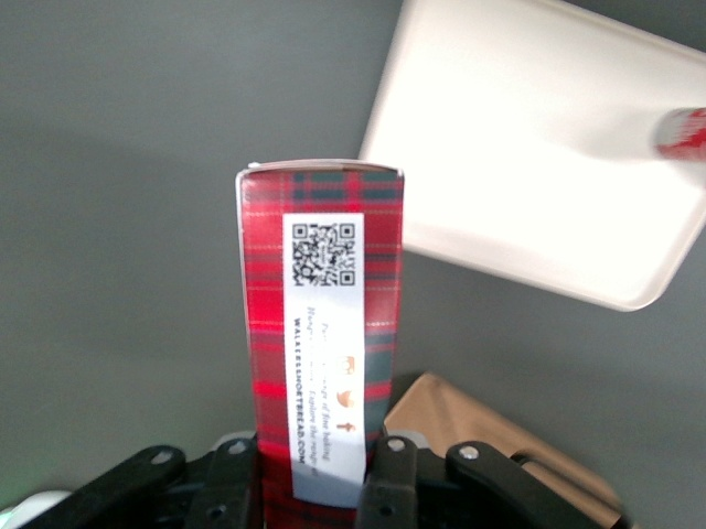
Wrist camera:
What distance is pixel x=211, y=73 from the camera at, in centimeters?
42.1 cm
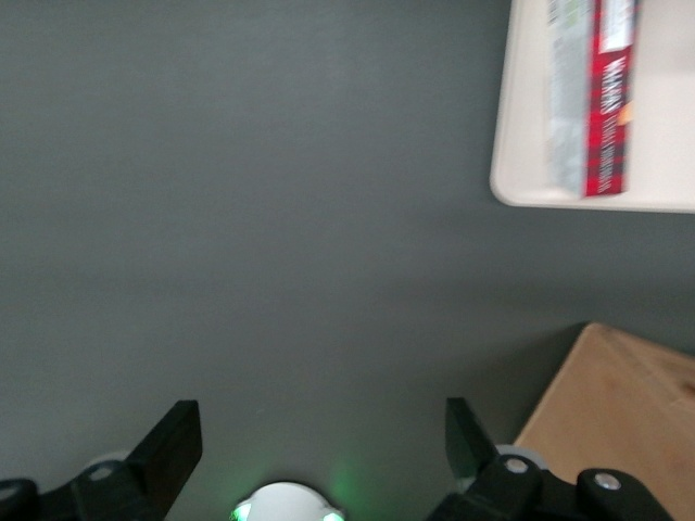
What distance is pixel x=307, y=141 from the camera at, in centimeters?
51.7 cm
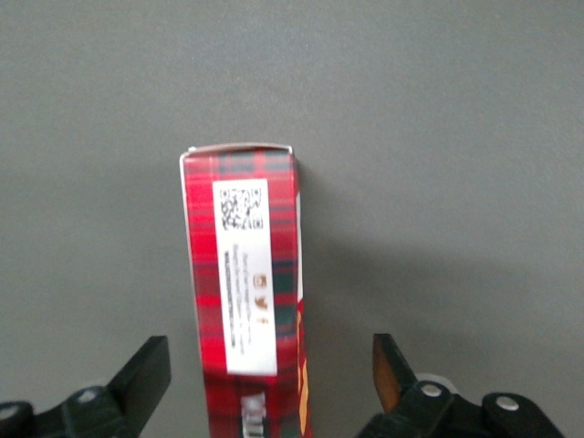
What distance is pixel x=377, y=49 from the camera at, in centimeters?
20.8 cm
